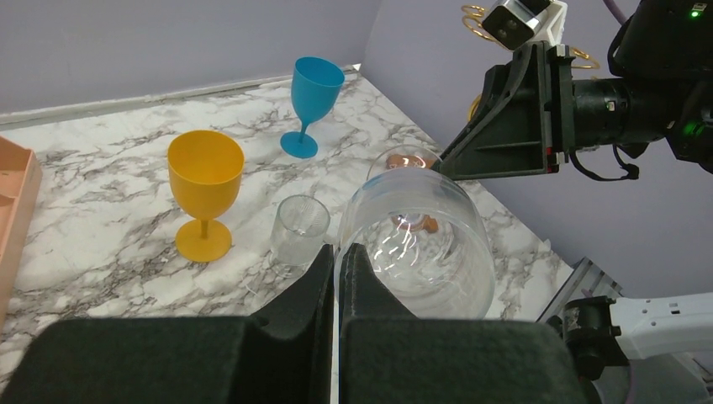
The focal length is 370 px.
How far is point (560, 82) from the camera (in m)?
0.270
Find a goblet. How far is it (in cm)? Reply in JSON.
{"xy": [206, 157], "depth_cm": 43.9}
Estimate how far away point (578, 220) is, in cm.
76.4
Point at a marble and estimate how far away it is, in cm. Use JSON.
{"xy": [102, 268], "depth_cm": 44.8}
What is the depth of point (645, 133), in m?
0.295
